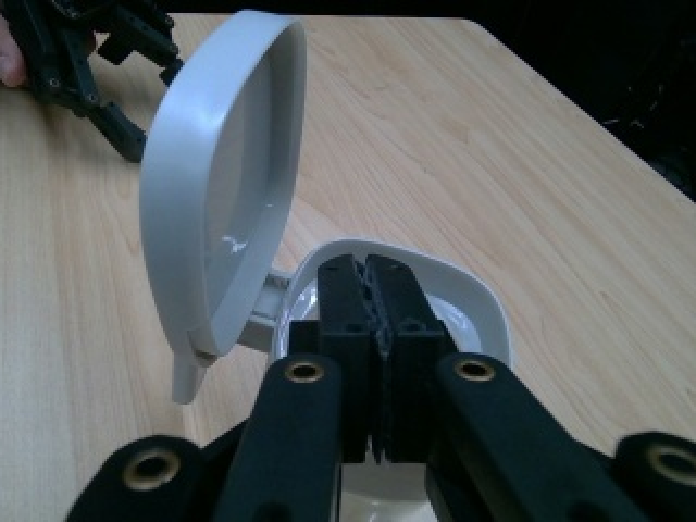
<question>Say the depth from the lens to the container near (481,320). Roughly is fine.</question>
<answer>17 cm</answer>
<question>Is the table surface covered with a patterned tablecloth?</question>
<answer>No, it is bare</answer>
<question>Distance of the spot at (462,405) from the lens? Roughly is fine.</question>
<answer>6 cm</answer>
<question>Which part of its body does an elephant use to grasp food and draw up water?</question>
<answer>Its trunk</answer>
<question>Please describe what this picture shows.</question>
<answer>A black robotic gripper is positioned over an open, pale grey hinged container on a light wooden table, with another black mechanical device and part of a person's hand at the upper left.</answer>
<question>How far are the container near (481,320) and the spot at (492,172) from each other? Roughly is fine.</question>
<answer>27 cm</answer>
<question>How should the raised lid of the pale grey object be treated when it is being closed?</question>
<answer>Gently, without straining the hinge</answer>
